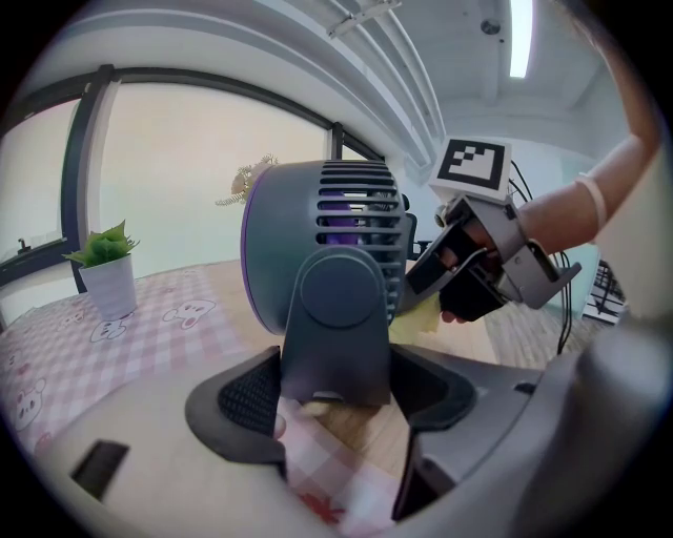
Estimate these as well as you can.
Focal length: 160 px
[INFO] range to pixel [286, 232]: 93 millimeters
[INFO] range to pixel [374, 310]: 85 millimeters
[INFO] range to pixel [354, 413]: 98 millimeters
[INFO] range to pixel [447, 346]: 163 millimeters
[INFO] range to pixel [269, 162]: 398 millimeters
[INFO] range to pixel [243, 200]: 402 millimeters
